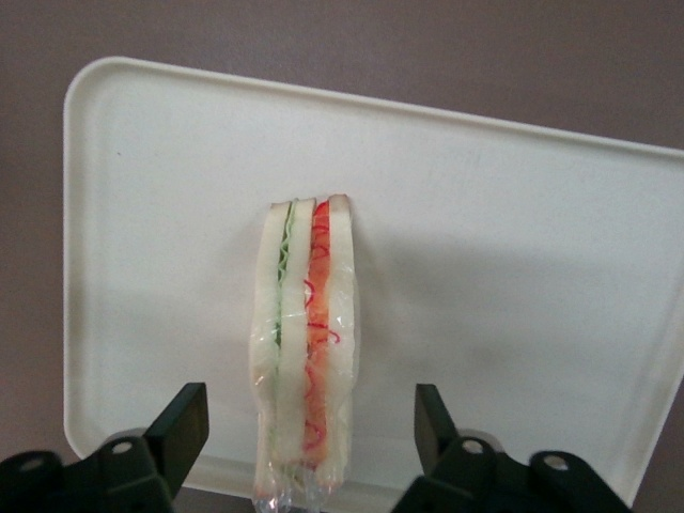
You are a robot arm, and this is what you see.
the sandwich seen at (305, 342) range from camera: 7.3 inches
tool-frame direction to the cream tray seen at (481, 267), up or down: Up
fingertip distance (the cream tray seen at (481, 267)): 5.4 inches
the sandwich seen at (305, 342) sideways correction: Left: 0.2 inches
